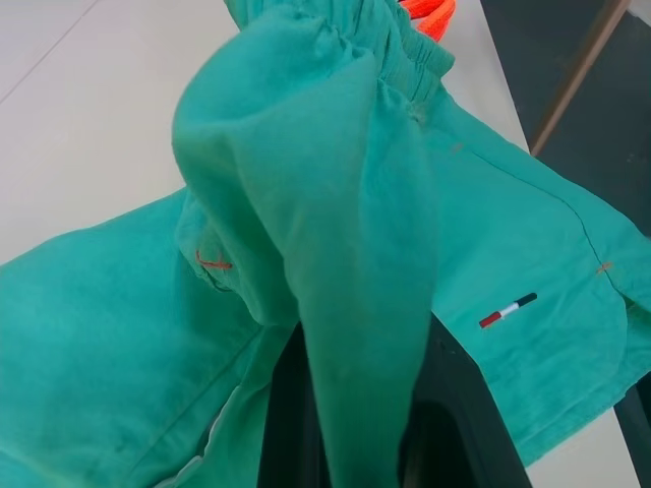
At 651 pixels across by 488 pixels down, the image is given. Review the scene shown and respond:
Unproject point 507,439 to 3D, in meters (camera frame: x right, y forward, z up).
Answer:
(0.027, 0.059, -0.029)

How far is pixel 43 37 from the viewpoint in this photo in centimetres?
32.6

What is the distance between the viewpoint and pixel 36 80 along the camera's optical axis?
292 mm

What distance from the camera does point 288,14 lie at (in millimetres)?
86

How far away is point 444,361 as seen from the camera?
0.069 metres

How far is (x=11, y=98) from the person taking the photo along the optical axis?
27.8 centimetres

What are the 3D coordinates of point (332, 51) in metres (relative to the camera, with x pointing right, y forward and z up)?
(0.001, 0.087, 0.043)

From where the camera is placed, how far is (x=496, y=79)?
338mm

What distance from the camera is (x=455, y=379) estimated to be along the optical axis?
66mm

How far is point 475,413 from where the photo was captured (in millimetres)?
61

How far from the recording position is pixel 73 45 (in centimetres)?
32.3
